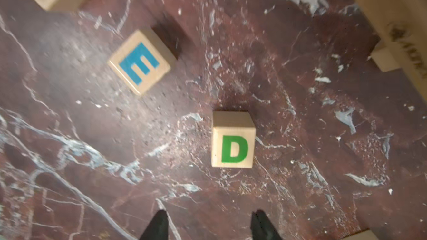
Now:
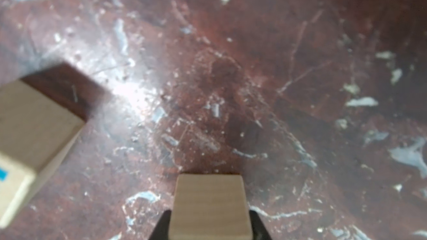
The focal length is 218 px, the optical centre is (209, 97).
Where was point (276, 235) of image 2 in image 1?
[265, 161]
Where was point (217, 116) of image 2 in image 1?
[248, 72]
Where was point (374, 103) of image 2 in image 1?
[329, 81]
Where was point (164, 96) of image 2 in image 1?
[223, 54]
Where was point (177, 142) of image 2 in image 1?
[223, 84]
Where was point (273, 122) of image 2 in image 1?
[277, 82]
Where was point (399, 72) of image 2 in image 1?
[341, 66]
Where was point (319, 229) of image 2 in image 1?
[292, 161]
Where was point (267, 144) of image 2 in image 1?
[271, 94]
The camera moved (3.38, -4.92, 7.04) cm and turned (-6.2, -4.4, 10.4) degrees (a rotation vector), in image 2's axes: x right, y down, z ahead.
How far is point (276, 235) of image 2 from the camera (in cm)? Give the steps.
Same point in image 1: (265, 161)
Lens distortion: small, but non-square pixels can throw off triangulation
Depth ~ 11.7 cm
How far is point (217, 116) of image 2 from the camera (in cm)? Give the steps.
Same point in image 1: (248, 72)
Lens distortion: small
Without the rotation = (248, 72) rotated by (6.2, 4.4, -10.4) degrees = (259, 39)
Parallax in y = 39 - 116 = -77 px
Pixels from centre = 39 - 97 = -58 px
Depth = (focal length * move down - pixels from centre * move ahead) / parallax = (218 * (-4.92) - (-58) * 7.04) / (-77) = (-1072.56 - (-408.32)) / (-77) = -664.24 / (-77) = 8.6 cm
